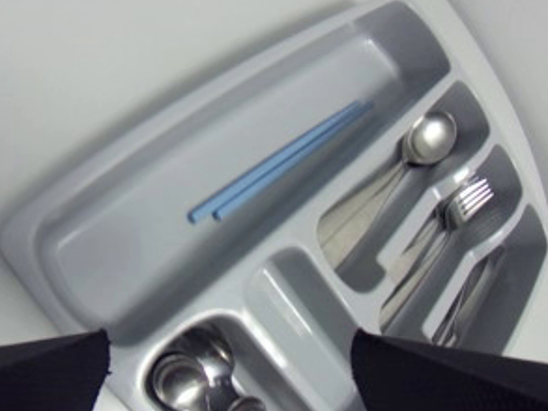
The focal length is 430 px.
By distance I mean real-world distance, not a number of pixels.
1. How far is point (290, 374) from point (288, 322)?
43 millimeters
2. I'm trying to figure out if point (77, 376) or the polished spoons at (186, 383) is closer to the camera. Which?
point (77, 376)
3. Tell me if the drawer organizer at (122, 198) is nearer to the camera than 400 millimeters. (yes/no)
yes
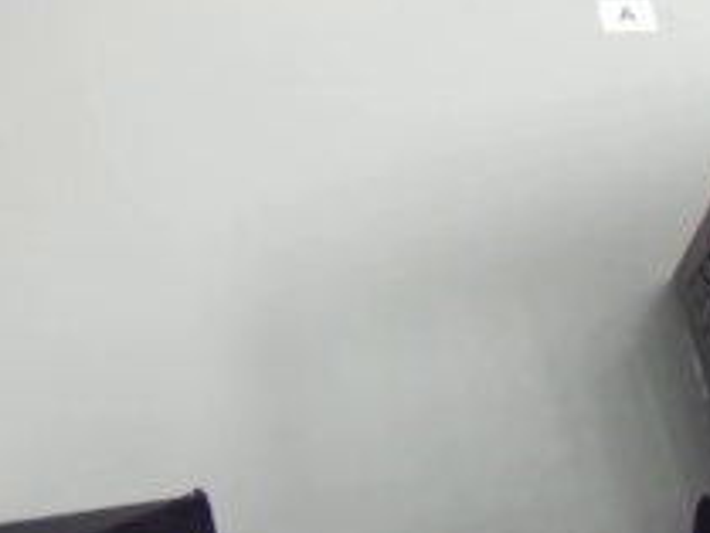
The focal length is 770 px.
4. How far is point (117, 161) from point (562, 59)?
142 millimeters
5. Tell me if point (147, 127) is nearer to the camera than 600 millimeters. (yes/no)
yes
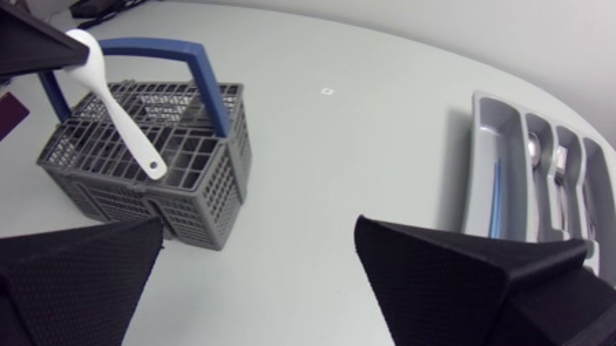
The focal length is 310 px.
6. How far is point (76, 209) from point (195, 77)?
300 millimeters
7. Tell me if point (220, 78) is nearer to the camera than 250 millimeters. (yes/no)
no
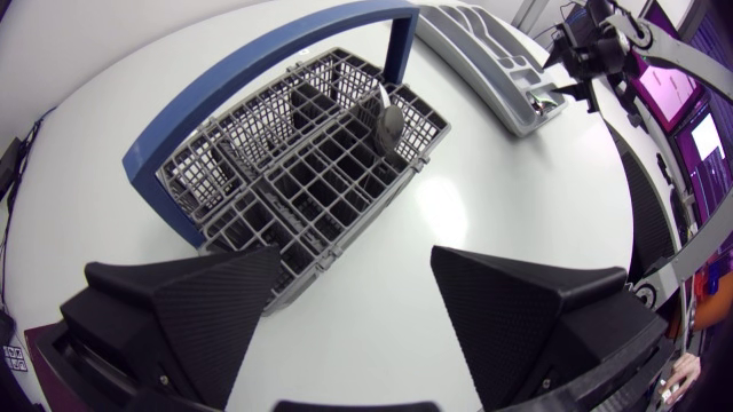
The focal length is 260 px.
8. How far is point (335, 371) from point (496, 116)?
465 millimeters
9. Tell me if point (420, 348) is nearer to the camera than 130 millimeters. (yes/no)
no
